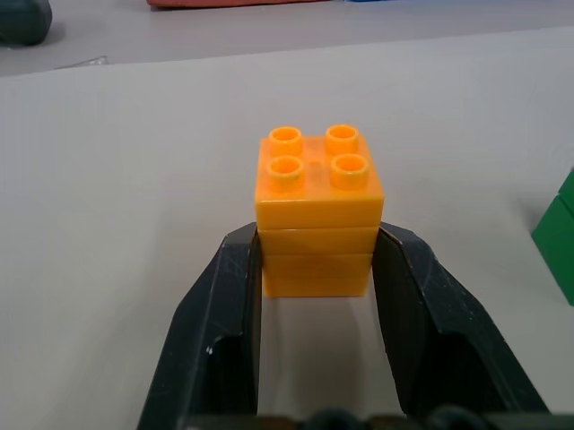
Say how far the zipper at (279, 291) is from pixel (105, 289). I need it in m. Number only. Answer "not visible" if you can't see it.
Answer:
not visible
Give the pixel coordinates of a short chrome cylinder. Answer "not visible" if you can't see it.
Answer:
not visible
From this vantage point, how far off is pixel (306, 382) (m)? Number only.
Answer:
0.091
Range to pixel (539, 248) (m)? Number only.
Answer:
0.125
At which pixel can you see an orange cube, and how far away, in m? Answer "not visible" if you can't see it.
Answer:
(319, 207), 0.085 metres
